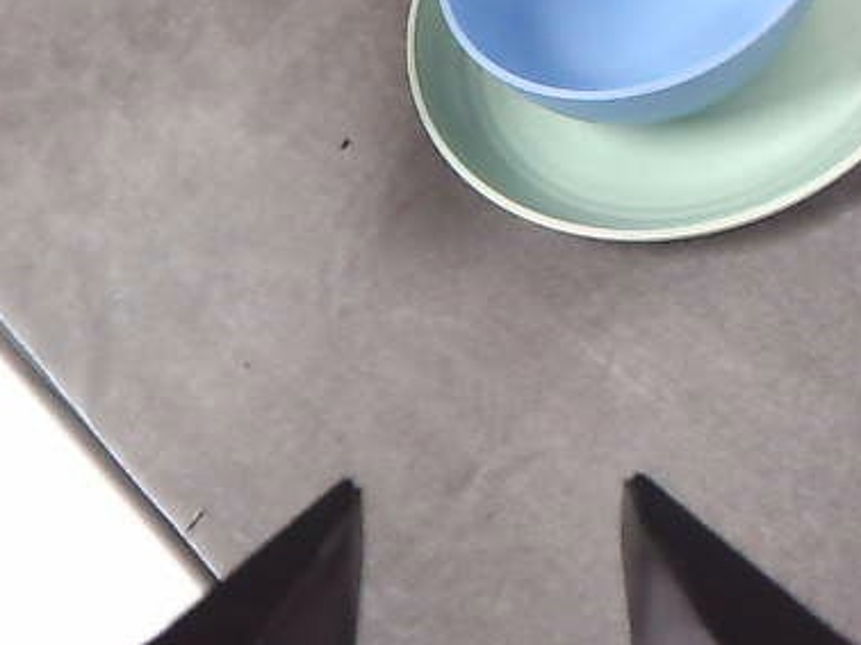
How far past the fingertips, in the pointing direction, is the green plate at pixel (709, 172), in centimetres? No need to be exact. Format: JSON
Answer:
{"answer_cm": 24}
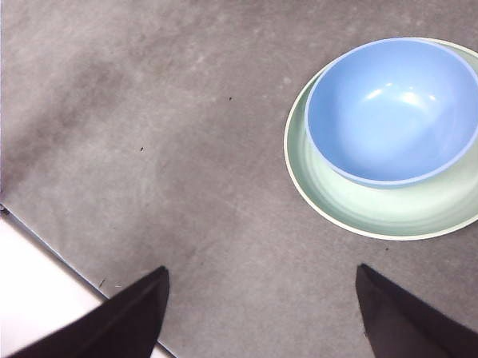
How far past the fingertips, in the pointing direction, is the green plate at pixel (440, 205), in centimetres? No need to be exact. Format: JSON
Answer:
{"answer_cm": 18}
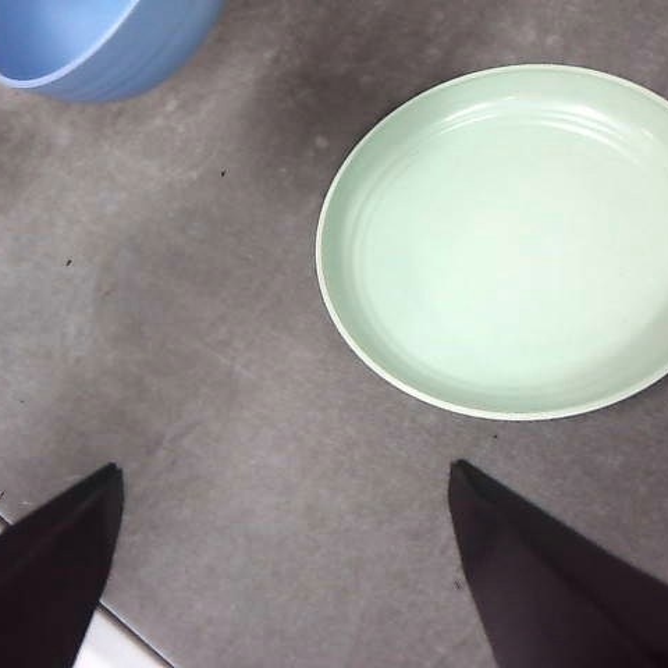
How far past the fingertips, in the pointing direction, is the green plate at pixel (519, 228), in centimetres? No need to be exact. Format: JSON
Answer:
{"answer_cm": 23}
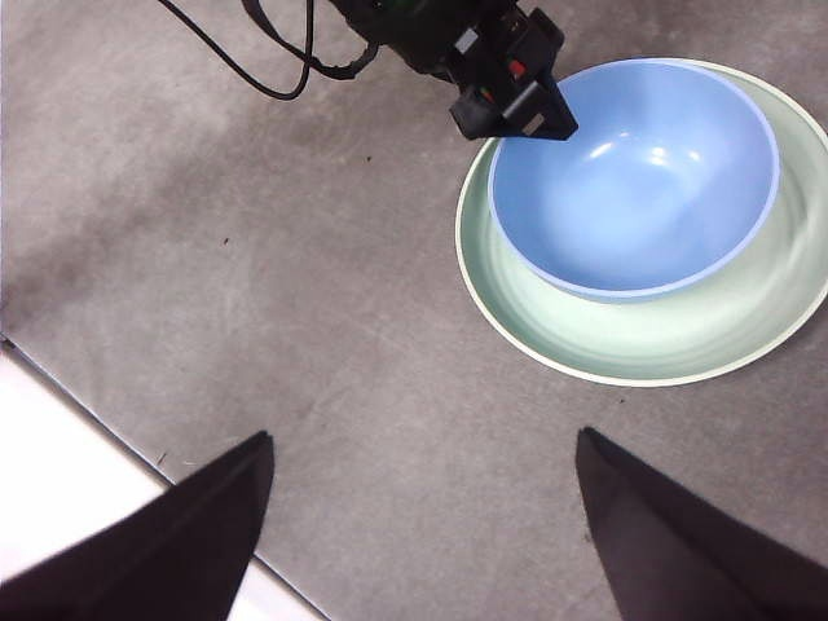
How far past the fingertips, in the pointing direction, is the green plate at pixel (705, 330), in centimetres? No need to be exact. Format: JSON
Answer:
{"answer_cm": 18}
